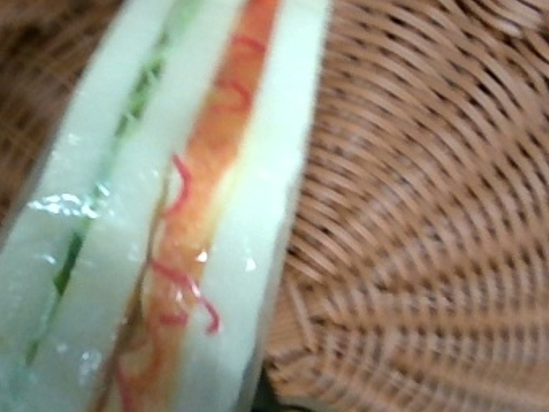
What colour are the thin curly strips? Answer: The thin curly strips are red.
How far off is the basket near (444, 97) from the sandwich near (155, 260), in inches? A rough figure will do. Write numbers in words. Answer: Four inches.
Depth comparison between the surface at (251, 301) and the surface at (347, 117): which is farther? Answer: The surface at (347, 117).
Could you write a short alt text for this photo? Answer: A plastic-wrapped sandwich with colourful fillings lies on a woven wicker basket.
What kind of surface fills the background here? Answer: Brown woven wicker
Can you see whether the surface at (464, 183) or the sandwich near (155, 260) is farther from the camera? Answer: The surface at (464, 183).
